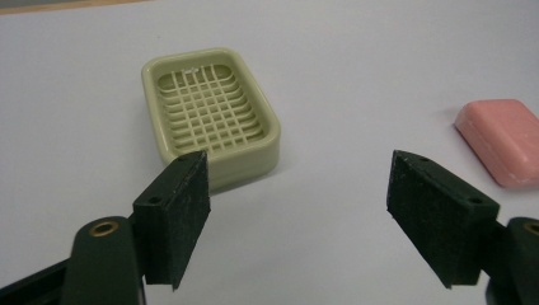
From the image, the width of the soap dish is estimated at 3.3 in.
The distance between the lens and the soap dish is 8.6 in.
